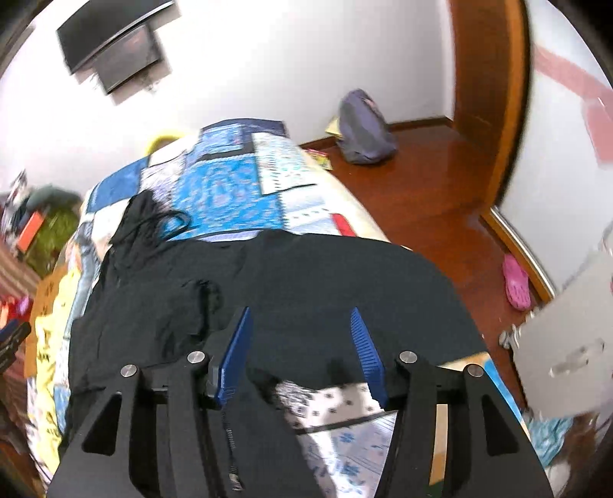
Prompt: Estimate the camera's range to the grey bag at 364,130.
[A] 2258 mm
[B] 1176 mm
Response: B

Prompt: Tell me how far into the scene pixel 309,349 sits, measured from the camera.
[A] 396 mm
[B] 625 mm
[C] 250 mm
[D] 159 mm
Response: C

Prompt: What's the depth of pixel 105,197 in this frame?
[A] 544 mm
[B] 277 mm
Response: A

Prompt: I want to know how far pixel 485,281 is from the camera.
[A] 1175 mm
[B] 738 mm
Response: B

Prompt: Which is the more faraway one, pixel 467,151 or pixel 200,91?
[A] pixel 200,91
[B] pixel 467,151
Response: B

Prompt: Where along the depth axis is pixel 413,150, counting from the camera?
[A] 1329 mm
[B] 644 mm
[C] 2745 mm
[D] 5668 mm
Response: A

